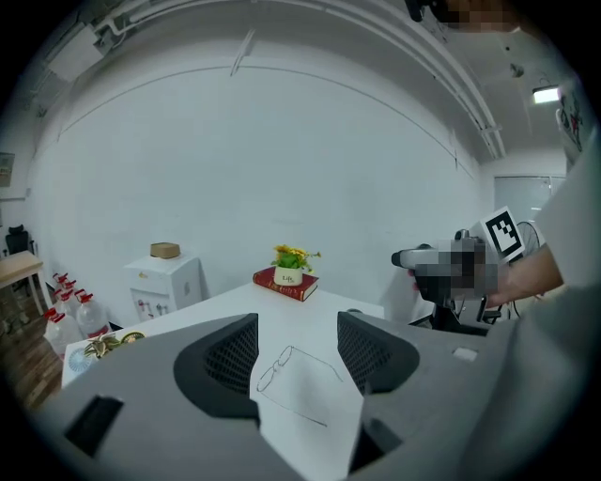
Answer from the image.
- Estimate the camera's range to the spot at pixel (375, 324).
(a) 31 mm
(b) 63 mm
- (b) 63 mm
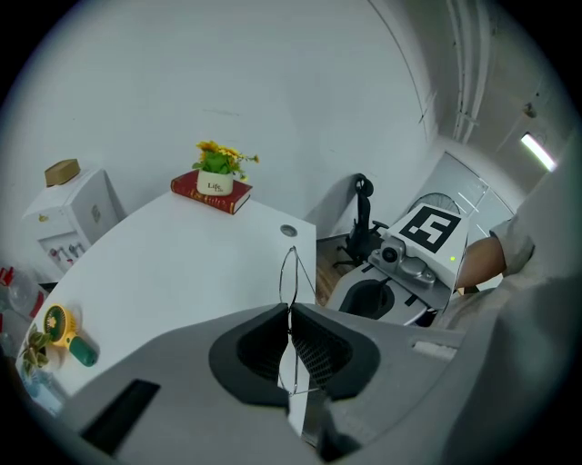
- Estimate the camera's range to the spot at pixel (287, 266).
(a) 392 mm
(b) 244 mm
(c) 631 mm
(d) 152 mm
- (a) 392 mm
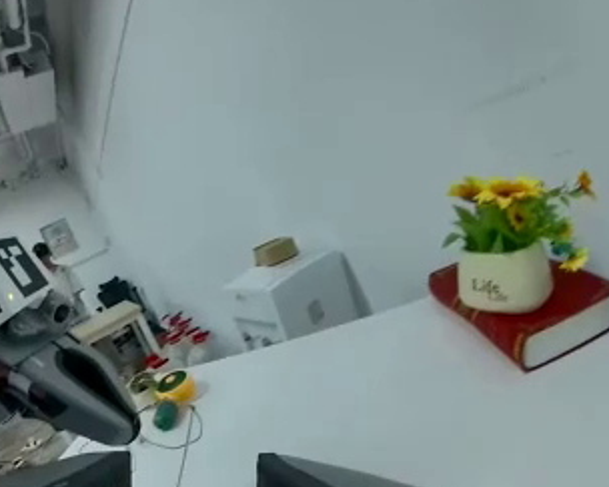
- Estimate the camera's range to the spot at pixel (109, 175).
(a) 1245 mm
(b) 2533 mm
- (b) 2533 mm
